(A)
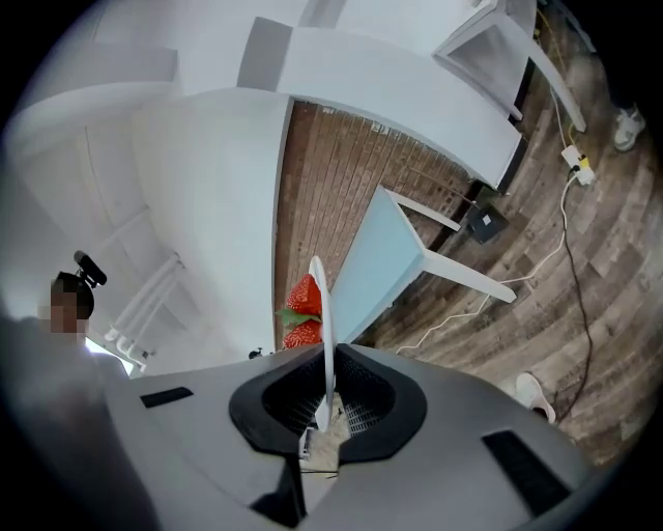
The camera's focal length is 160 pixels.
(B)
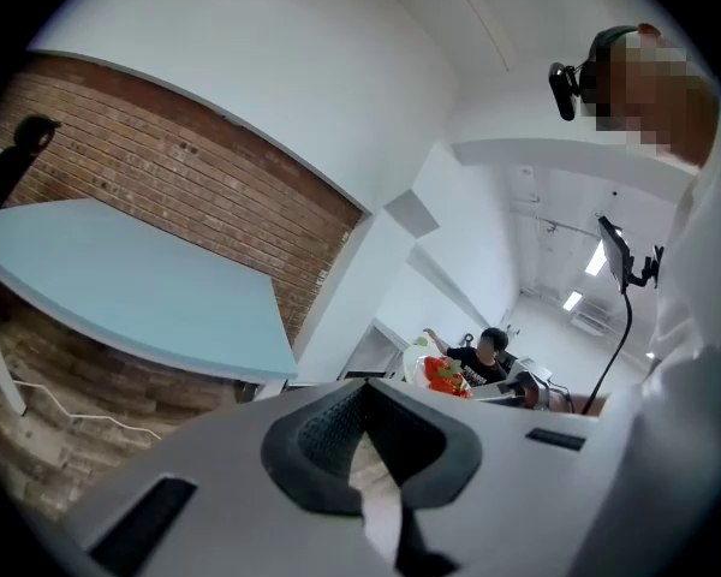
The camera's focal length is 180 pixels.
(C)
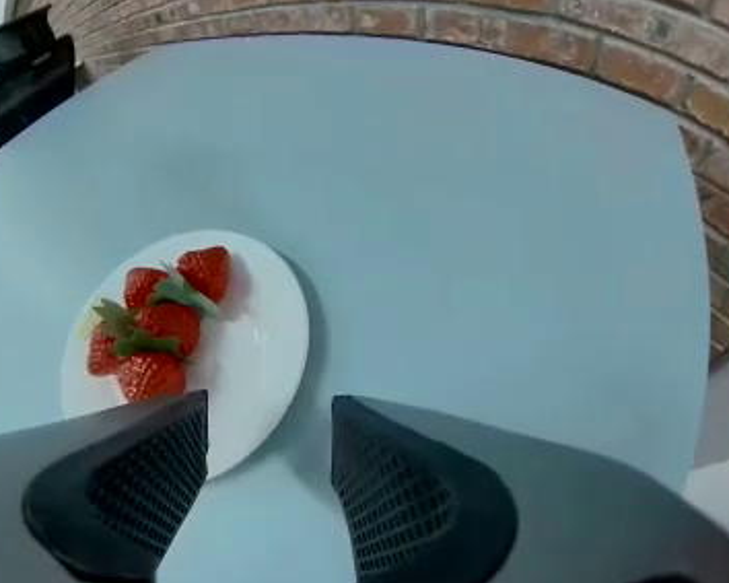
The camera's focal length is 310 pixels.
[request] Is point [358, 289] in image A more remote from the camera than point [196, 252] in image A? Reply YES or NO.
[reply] NO
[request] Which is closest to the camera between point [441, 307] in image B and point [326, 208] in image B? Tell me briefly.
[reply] That's point [326, 208] in image B.
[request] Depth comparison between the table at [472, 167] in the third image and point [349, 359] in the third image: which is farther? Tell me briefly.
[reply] The table at [472, 167] in the third image lies farther out.
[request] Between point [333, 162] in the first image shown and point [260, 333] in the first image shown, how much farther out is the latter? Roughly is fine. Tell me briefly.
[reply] I'd say 1927 mm.
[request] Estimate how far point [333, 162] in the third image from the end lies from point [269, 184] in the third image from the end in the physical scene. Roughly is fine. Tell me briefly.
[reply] Around 431 mm.
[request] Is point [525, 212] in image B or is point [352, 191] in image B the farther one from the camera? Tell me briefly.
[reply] Point [525, 212] in image B is further.
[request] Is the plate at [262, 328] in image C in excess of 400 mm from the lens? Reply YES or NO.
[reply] NO
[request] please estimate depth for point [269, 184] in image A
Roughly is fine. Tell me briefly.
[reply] Looks like 915 mm.
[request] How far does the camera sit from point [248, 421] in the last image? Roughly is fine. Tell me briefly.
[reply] 128 mm.
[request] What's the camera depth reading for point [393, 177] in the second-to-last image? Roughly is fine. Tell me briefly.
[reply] The camera is 1075 mm from point [393, 177] in the second-to-last image.
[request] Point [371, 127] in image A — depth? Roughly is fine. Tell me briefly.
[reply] Looks like 715 mm.
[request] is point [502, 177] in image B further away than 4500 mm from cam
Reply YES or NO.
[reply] NO
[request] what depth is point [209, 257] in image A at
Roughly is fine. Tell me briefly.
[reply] Roughly 1476 mm.
